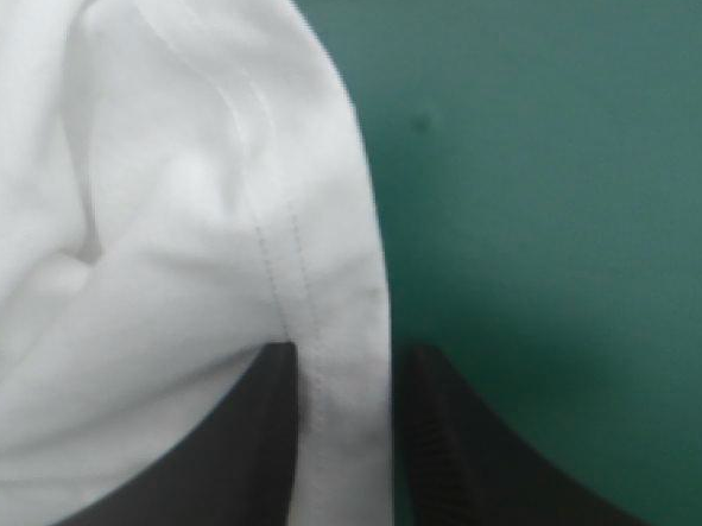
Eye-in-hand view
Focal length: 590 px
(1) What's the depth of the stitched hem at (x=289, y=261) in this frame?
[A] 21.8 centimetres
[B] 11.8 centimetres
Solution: B
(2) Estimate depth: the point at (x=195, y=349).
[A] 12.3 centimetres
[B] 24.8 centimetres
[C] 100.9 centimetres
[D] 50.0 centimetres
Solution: A
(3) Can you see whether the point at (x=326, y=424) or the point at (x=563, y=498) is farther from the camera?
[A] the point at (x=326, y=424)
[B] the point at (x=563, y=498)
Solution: A
